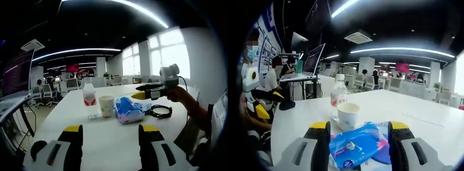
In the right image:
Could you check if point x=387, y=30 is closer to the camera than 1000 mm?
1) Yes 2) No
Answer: 2) No
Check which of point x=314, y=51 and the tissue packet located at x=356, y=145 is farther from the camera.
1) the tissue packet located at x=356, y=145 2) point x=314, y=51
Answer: 2) point x=314, y=51
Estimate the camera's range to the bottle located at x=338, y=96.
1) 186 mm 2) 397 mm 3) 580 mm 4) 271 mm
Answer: 4) 271 mm
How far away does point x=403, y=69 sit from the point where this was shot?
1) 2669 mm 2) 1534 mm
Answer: 1) 2669 mm
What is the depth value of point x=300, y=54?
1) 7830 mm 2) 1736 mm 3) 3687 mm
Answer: 3) 3687 mm
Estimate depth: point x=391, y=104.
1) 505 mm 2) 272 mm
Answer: 1) 505 mm
